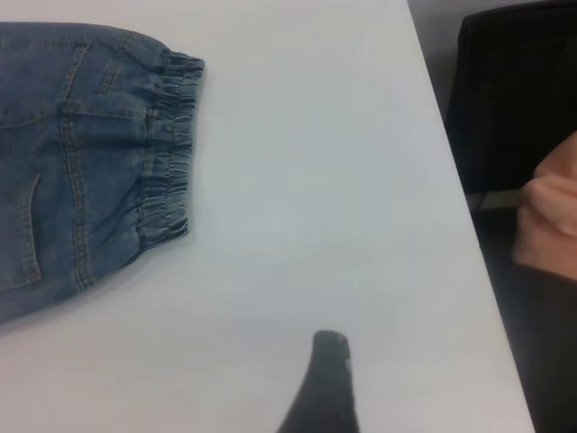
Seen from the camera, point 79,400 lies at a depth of 39 cm.
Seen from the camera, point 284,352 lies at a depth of 41 cm.
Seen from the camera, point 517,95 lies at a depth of 59 cm.
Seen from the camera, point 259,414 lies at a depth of 38 cm.
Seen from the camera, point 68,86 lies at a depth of 53 cm.
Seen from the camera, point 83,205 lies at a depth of 48 cm.
